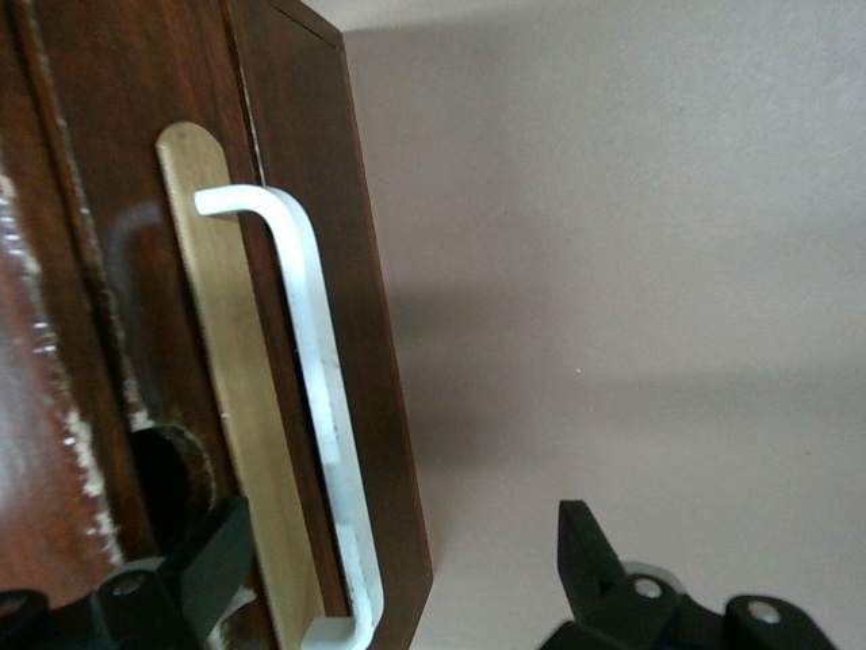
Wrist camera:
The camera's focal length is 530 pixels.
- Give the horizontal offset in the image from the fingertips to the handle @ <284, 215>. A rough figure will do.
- Roughly 3 cm to the left for the handle @ <284, 215>.
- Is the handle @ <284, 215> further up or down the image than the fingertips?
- In the image, the handle @ <284, 215> appears further up.
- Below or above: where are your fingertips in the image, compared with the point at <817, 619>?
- In the image, the fingertips are above the point at <817, 619>.
